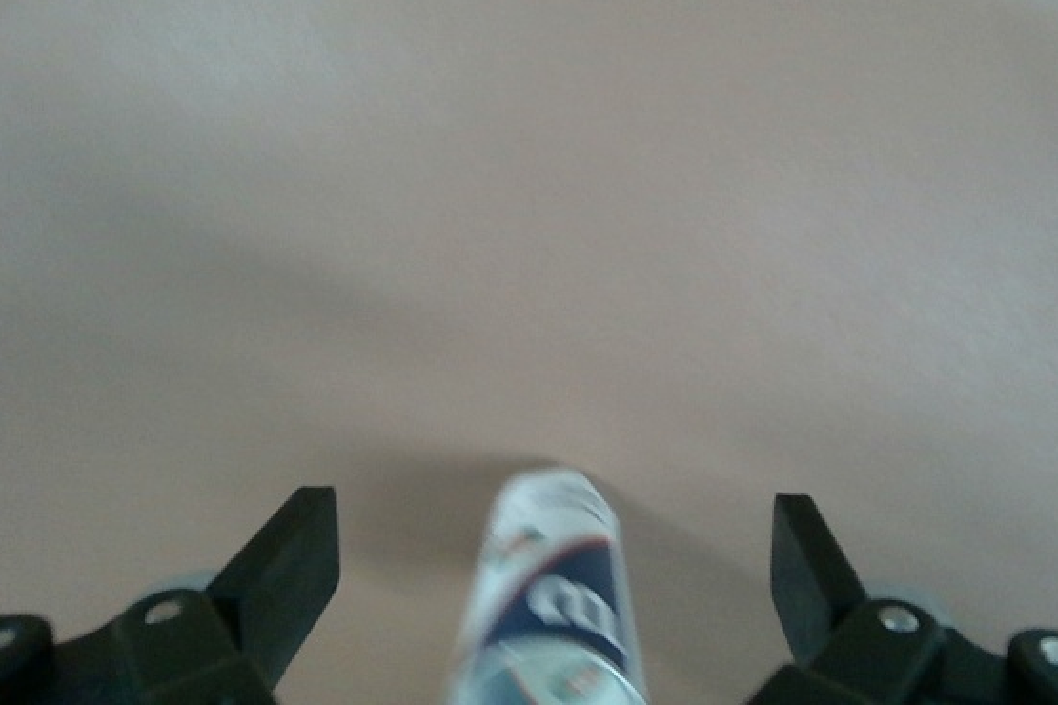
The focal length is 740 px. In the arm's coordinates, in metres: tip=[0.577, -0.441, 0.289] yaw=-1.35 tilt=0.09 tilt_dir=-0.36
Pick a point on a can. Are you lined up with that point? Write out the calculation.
Can: at (548, 637)
Where the gripper would land: (562, 352)
Error right in the picture ≈ -0.007 m
Error up in the picture ≈ -0.093 m
Picture right, in the arm's axes = (cos(yaw), sin(yaw)) = (cos(-1.35), sin(-1.35)) = (0.219, -0.976)
Picture up, in the arm's axes = (-sin(yaw), cos(yaw)) = (0.976, 0.219)
Move = error right * picture right + error up * picture up = -0.007 * (0.219, -0.976) + (-0.093) * (0.976, 0.219) = (-0.092, -0.014) m
New position = tip + move = (0.577, -0.441) + (-0.092, -0.014) = (0.485, -0.455) m
Distance to move = sqrt((-0.092)^2 + (-0.014)^2) = 0.093 m
Lined up (within 0.02 m)? 0.093 >= 0.02, so no
